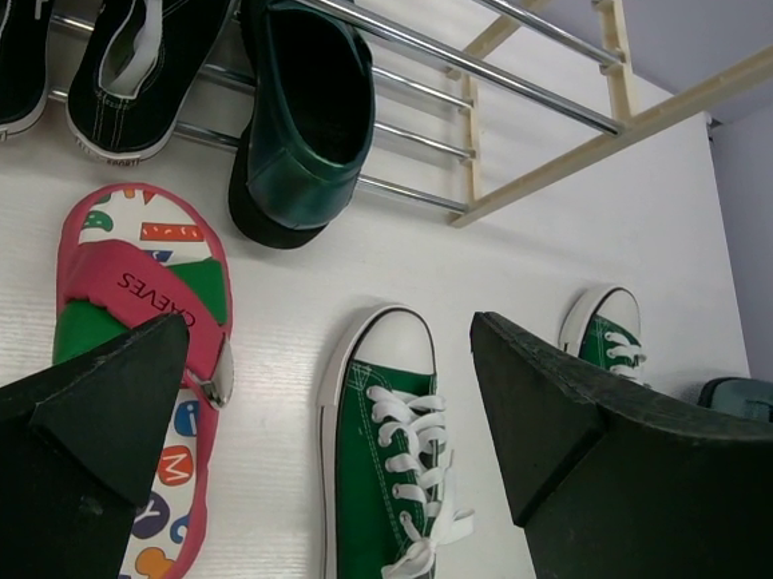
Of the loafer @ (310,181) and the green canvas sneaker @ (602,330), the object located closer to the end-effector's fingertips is the loafer.
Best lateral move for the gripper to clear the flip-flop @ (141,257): right.
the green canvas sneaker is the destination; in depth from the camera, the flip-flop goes farther
